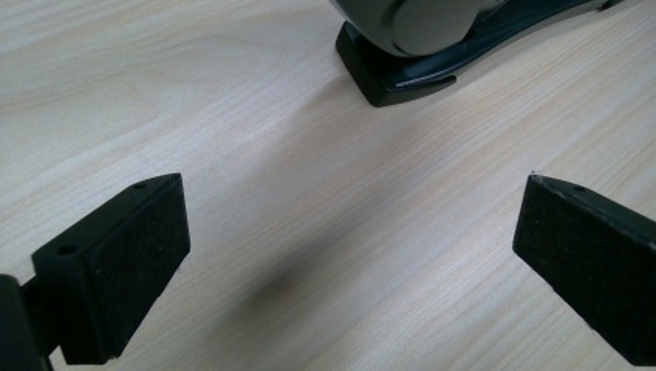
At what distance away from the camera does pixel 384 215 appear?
0.155 meters

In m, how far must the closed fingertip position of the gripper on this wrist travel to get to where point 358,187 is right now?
0.045

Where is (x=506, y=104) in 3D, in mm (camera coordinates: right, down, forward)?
(100, -45, 185)

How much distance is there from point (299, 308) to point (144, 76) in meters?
0.127

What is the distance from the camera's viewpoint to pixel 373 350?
137 mm

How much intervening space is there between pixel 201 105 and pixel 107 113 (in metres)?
0.040

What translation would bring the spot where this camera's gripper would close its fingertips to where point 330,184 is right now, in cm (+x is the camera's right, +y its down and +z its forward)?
(-0.9, -0.7, 4.3)

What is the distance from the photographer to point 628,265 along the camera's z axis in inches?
2.45

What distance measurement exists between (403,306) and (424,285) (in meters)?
0.014

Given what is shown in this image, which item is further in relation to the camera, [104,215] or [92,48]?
[92,48]

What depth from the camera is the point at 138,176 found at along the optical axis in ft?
0.467

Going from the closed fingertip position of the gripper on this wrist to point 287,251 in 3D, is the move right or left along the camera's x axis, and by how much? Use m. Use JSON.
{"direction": "left", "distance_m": 0.028}

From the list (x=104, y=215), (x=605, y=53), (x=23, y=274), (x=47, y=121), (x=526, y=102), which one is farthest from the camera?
(x=605, y=53)

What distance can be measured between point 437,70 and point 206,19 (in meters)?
0.120

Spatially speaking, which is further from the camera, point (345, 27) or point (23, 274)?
point (345, 27)

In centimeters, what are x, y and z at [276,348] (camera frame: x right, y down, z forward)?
(-2.0, 6.5, 13.2)

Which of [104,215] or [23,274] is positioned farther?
[23,274]

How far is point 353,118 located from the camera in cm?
16.7

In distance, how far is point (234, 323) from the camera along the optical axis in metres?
0.132

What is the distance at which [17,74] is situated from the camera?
0.480 ft

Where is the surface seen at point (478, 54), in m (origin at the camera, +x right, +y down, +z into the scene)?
(0.080, -0.068, 0.175)

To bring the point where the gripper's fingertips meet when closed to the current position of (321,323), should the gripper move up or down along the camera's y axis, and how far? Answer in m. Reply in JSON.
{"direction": "down", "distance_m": 0.050}

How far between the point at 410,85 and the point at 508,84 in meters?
0.069

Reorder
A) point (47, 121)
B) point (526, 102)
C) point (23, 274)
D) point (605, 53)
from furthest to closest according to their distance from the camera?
point (605, 53) > point (526, 102) > point (47, 121) > point (23, 274)

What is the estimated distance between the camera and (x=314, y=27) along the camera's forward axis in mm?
179

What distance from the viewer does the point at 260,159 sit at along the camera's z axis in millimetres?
153

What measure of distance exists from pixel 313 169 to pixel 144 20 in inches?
4.40
